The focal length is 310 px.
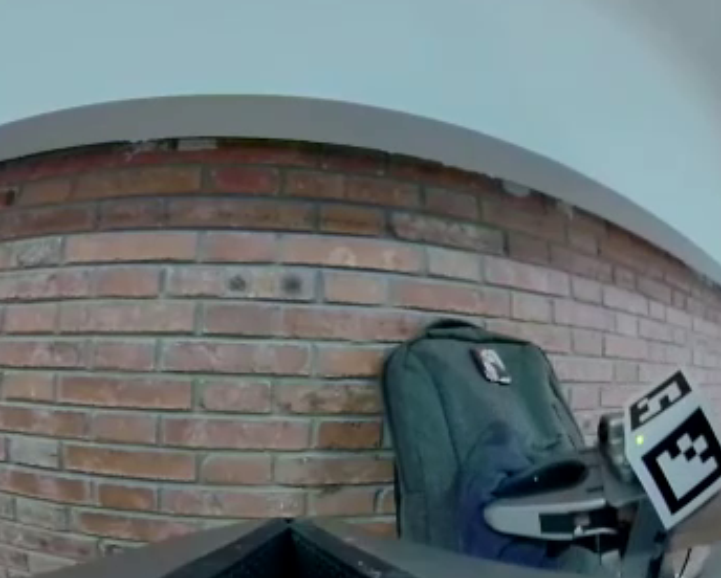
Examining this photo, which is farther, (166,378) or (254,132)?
(254,132)

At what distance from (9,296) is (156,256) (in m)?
0.287

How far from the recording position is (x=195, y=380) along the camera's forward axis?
410 mm

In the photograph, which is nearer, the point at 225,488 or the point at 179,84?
the point at 179,84

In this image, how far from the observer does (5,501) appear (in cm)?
24.0

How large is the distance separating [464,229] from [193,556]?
0.624 meters

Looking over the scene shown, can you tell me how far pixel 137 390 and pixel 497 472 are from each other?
490mm

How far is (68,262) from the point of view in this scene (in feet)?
1.257

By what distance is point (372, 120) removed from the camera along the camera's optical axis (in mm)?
457

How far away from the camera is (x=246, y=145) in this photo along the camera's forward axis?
51.1cm

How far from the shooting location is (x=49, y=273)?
36.9cm

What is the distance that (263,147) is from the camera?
0.519m

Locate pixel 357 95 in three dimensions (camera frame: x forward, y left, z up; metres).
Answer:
(0.422, -0.005, 0.263)

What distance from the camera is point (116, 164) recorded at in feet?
1.442

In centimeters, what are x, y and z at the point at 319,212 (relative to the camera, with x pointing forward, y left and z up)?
(52.5, 6.4, 12.6)

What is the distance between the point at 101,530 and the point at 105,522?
0.021m

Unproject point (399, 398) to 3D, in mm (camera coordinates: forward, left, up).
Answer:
(375, -51, -132)

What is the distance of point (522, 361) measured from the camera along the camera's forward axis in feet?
1.543

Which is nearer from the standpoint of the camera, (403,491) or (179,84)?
(403,491)

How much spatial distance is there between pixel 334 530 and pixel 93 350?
492 mm

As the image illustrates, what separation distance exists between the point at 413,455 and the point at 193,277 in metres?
0.396
